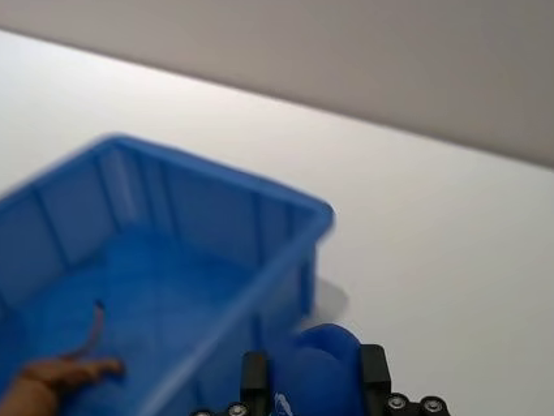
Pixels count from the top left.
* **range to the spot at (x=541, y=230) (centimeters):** 37
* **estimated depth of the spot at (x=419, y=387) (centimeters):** 27
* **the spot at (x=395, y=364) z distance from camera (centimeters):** 28
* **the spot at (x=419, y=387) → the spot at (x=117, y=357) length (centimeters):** 17
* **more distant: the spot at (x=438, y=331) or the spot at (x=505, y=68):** spot at (x=505, y=68)
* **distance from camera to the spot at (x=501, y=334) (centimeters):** 29
